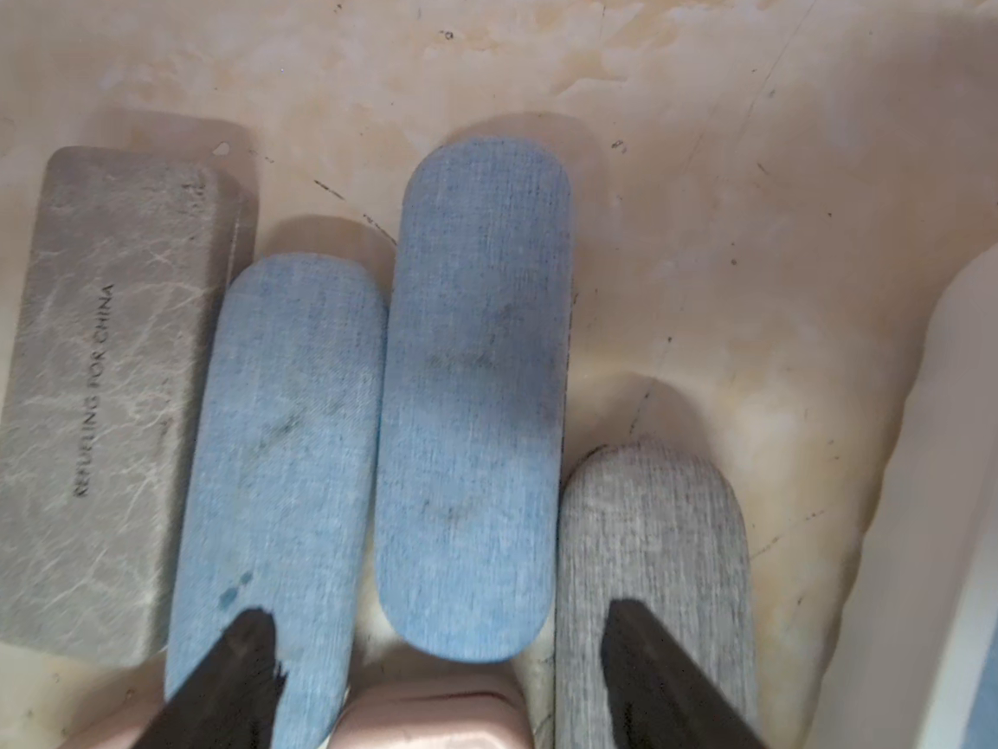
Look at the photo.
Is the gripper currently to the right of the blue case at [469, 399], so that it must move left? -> No.
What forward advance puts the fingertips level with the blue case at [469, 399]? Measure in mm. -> 93
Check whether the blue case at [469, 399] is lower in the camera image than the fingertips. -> No.
